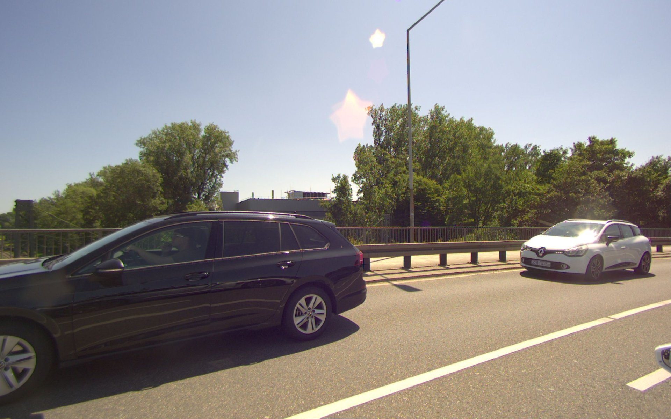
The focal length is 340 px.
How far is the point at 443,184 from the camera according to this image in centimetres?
4506

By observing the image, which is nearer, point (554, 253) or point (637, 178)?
point (554, 253)

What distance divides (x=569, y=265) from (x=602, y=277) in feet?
2.93

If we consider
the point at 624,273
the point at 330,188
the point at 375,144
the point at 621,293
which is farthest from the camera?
the point at 375,144

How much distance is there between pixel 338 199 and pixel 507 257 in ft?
118

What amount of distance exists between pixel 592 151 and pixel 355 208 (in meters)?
25.4

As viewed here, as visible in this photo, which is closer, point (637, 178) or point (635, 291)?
point (635, 291)

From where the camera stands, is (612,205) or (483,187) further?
(483,187)

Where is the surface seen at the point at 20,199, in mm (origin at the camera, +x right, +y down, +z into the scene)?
(-9011, -338, 9749)

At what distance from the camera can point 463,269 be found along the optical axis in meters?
9.09

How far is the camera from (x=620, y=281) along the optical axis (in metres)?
7.93

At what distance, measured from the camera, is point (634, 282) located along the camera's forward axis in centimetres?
777

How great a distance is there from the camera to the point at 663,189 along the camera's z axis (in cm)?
2555

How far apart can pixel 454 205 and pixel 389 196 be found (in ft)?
28.6

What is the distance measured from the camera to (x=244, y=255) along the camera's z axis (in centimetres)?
369

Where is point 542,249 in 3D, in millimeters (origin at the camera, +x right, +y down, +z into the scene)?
(5348, 937, 9000)

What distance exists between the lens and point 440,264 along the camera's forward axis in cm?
943

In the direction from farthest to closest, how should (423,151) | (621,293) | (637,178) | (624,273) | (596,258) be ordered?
(423,151) > (637,178) > (624,273) > (596,258) > (621,293)

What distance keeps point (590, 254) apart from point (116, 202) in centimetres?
8506

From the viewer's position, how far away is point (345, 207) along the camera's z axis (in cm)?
4419

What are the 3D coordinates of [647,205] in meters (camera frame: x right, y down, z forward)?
(23.06, -0.46, 25.67)

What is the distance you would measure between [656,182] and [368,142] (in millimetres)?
51842

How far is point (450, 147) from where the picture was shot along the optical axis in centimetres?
7111
